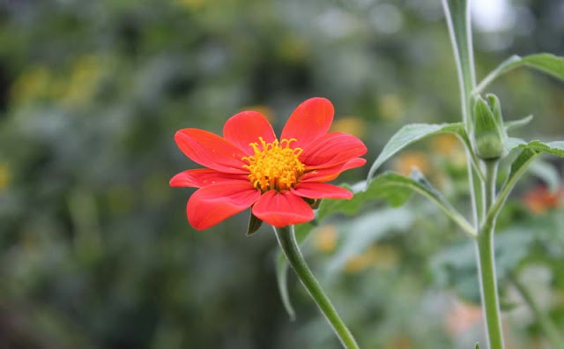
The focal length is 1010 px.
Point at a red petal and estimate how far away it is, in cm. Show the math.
Location: (203, 178)
Edges: (170, 180), (247, 175)
Apparent size = sqrt((247 - 170)^2 + (180 - 175)^2) = 77 px
Physical size ≈ 2.7 cm
Distance = focal length * physical size / apparent size = 1010 * 2.7 / 77 = 35.4 cm
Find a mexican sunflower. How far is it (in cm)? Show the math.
Location: (267, 167)
Edges: (172, 186), (364, 145)
Apparent size = sqrt((364 - 172)^2 + (186 - 145)^2) = 196 px
Physical size ≈ 7.1 cm
Distance = focal length * physical size / apparent size = 1010 * 7.1 / 196 = 36.6 cm
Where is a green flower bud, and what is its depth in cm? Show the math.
Location: (488, 129)
Edges: (486, 95), (491, 159)
Apparent size = sqrt((491 - 486)^2 + (159 - 95)^2) = 64 px
Physical size ≈ 2.3 cm
Distance = focal length * physical size / apparent size = 1010 * 2.3 / 64 = 36.3 cm
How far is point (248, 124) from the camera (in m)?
0.393
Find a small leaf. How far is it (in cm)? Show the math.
Location: (413, 137)
Edges: (370, 167), (461, 122)
Apparent size = sqrt((461 - 370)^2 + (167 - 122)^2) = 102 px
Physical size ≈ 3.5 cm
Distance = focal length * physical size / apparent size = 1010 * 3.5 / 102 = 34.7 cm
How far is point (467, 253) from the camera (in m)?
0.536
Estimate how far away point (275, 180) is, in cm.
36.4
